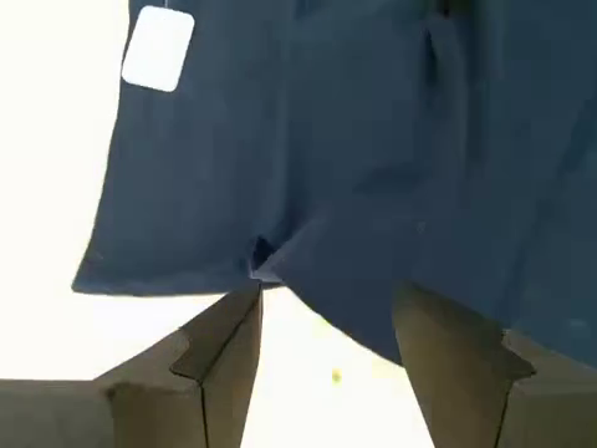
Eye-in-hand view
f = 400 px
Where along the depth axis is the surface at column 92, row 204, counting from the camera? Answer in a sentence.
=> The depth of the surface at column 92, row 204 is 258 millimeters.
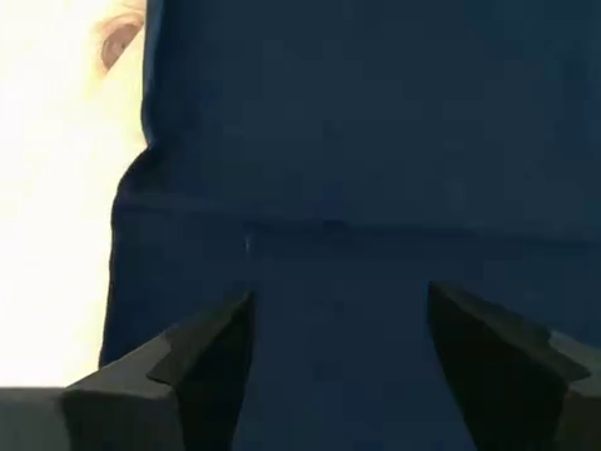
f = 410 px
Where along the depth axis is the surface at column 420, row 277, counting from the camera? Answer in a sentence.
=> The depth of the surface at column 420, row 277 is 167 millimeters.
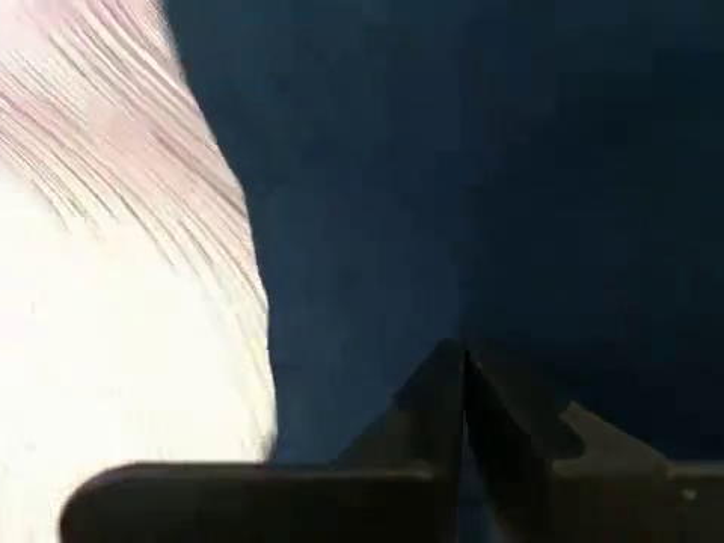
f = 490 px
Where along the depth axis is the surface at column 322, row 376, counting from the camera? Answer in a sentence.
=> The depth of the surface at column 322, row 376 is 133 millimeters.
